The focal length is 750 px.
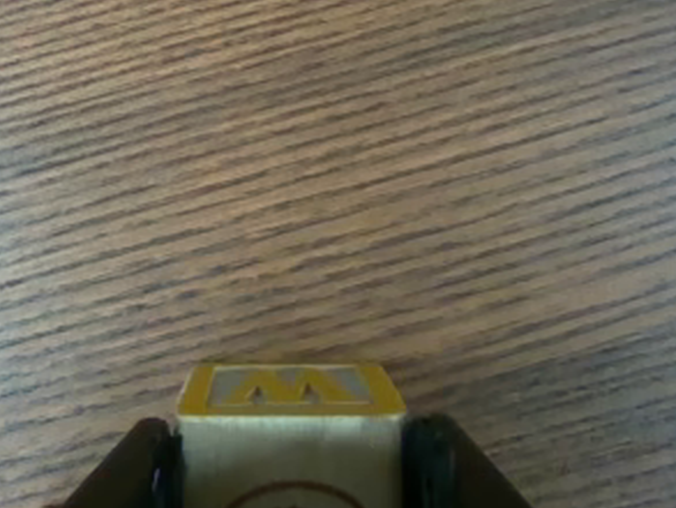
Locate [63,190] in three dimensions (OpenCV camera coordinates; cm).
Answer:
(-4.5, -1.0, 11.9)

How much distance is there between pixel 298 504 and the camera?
91 mm

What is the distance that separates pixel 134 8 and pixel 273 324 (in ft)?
0.184

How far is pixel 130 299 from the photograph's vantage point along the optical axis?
0.121 m

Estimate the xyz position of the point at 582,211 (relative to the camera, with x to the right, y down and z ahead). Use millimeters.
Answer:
(40, -7, 125)

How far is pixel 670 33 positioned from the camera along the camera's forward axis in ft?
0.404

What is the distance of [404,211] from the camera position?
12.3 centimetres

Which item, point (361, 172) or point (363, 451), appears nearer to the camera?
point (363, 451)

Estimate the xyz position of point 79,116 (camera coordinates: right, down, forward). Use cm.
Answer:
(-4.2, -2.2, 11.8)

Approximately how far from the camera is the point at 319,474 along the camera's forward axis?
0.297 feet

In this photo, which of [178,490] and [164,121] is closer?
[178,490]

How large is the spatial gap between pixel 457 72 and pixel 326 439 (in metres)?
0.064

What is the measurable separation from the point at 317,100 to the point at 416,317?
0.039 meters

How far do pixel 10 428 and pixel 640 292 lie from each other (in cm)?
10.6

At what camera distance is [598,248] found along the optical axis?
0.125 metres

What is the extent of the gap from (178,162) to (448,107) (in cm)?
4.5

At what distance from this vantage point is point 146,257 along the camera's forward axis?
121 millimetres

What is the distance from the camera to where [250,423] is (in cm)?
9.0

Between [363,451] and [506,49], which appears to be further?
[506,49]

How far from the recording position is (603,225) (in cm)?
12.5

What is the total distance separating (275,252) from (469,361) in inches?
1.43
